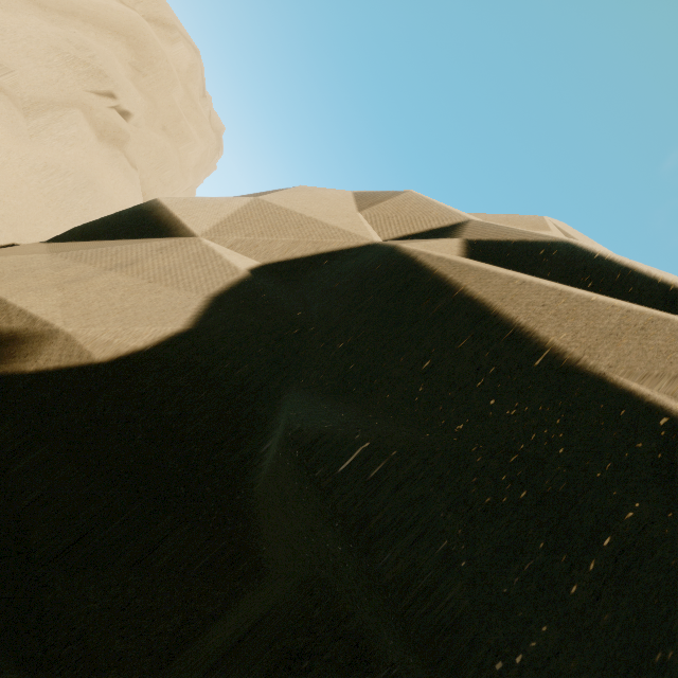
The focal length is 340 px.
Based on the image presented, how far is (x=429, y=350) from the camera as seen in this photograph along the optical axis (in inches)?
55.4

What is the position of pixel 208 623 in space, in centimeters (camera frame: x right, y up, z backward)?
(-56, -122, -145)

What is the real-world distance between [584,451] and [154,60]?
894 cm

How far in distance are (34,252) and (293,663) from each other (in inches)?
124

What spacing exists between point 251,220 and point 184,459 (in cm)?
189

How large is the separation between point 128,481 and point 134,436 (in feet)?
0.78

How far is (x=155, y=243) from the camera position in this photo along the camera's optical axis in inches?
101

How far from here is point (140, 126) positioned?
6562mm

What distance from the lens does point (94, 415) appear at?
1.78 m

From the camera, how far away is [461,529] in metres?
0.95

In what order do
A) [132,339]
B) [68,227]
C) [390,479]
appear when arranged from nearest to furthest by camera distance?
[390,479], [132,339], [68,227]

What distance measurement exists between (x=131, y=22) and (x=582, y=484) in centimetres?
913

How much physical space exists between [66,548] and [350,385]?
63.0 inches

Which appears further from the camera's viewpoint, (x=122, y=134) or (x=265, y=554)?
(x=122, y=134)

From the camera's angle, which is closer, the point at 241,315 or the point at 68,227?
the point at 241,315

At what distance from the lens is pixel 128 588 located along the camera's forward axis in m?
1.54

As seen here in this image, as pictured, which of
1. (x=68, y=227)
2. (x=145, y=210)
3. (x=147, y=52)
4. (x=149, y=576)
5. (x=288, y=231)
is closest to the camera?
(x=149, y=576)

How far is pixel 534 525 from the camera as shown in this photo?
921 millimetres

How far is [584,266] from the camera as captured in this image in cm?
167

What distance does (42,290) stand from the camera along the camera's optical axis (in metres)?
2.12

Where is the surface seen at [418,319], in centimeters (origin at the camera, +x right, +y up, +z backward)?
(37, 9, -155)

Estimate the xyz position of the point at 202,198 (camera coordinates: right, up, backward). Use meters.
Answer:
(-1.17, 1.20, -2.90)
